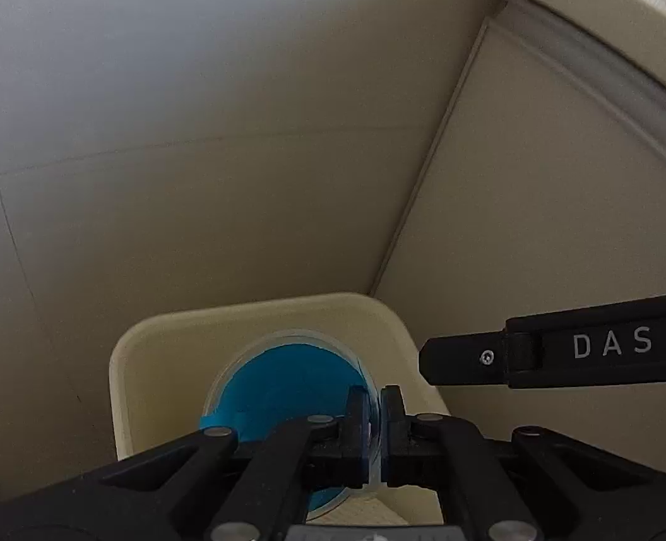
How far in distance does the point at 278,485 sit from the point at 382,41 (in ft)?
0.94

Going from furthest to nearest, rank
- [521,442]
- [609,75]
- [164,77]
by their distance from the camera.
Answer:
[164,77] → [609,75] → [521,442]

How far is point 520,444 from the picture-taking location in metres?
0.08

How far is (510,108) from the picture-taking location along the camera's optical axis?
26.5 centimetres

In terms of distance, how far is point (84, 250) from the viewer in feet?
0.95

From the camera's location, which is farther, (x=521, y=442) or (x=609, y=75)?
(x=609, y=75)

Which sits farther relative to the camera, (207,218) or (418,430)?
(207,218)

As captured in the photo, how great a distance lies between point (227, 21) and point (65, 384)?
0.33 meters

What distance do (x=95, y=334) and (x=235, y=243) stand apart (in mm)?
138

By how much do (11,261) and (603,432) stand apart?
403 mm

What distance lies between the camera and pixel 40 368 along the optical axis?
0.34 metres

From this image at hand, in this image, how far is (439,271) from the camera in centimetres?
36.2

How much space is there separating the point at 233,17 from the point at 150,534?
9.88 inches

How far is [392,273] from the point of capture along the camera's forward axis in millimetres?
419

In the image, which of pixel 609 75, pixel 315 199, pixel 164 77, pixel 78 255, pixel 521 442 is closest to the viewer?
pixel 521 442

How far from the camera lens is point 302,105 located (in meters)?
0.29

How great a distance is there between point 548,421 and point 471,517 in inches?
10.67

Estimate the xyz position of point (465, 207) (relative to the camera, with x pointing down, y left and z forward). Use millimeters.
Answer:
(-45, -94, 321)

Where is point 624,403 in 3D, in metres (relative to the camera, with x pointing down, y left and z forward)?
(0.080, -0.172, 0.231)

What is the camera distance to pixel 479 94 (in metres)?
0.28

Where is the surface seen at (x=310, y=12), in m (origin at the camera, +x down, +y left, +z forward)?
(-0.154, 0.017, 0.249)

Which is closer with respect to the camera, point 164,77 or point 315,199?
point 164,77

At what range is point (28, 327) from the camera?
0.30 m
